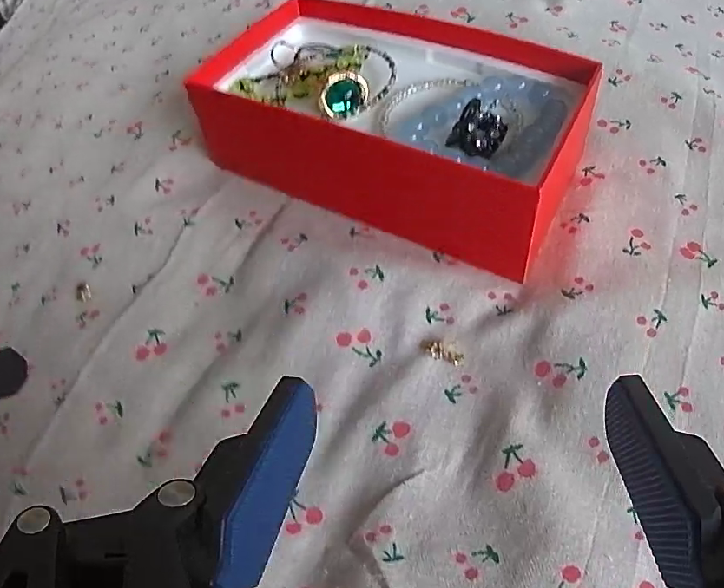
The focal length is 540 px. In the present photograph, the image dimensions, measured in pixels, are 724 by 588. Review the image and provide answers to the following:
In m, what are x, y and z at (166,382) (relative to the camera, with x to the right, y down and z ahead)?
(-0.082, 0.037, 0.209)

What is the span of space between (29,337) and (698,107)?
1.240 ft

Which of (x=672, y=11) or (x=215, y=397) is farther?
(x=672, y=11)

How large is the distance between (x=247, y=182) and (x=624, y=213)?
18.8 cm

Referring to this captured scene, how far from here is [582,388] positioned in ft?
0.583

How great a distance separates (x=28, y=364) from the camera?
22.2cm

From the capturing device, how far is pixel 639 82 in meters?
0.257

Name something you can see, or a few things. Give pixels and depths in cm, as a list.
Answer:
- red box (393, 184): 20.8 cm

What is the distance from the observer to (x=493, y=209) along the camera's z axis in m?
0.187

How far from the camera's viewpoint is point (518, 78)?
22.2 centimetres

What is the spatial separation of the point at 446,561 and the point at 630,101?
250 mm

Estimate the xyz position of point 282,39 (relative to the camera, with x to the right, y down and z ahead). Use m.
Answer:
(-0.049, -0.138, 0.270)

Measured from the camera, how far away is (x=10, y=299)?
0.815ft

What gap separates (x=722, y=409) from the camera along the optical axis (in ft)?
0.525

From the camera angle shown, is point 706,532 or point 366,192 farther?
point 366,192

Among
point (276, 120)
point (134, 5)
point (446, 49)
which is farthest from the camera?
point (134, 5)

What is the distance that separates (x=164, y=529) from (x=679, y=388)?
0.574 ft

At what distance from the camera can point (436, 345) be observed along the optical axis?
0.666ft
